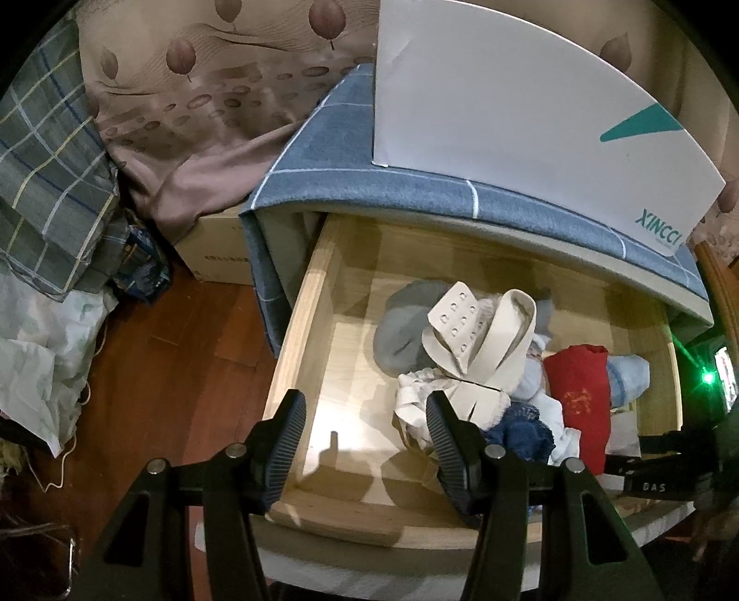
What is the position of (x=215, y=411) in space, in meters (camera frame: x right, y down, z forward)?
(-0.320, 0.197, 0.523)

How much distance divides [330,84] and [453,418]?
20.86 inches

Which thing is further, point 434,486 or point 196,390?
point 196,390

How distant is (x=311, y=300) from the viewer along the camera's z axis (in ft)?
0.639

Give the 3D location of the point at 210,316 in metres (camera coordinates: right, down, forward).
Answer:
(-0.379, -0.006, 0.624)

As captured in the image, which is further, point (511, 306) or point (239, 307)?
point (239, 307)

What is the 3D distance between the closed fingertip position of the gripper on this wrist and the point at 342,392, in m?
0.113

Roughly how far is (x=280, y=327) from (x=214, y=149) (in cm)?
45.6

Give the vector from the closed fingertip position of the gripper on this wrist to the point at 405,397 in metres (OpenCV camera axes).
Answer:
(0.027, 0.017, 0.051)

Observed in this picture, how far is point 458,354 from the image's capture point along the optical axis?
17.6cm

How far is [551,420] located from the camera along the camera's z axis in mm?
188

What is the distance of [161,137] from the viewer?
39.7cm

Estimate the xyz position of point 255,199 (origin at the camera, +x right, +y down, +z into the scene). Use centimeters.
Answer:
(-6.6, -7.2, 15.0)

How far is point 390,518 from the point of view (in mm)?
148

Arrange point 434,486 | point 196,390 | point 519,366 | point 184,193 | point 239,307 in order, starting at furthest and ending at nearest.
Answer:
point 239,307
point 196,390
point 184,193
point 434,486
point 519,366

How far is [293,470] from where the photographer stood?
19.7 cm

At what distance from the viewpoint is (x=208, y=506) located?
0.050 m

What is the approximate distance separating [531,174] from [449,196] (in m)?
0.064

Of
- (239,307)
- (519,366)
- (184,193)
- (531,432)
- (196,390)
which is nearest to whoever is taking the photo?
(531,432)

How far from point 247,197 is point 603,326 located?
23.97 inches

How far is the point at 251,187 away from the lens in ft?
1.492

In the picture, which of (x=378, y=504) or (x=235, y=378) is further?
(x=235, y=378)

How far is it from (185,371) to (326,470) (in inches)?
20.61

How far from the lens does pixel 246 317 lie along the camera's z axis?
2.049 feet

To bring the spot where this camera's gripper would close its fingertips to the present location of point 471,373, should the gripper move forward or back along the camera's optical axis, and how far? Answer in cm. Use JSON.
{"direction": "forward", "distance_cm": 4.8}

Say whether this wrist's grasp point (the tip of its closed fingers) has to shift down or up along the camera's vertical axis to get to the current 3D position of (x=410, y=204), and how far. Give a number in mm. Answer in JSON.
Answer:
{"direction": "up", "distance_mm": 96}

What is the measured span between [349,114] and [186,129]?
0.460 meters
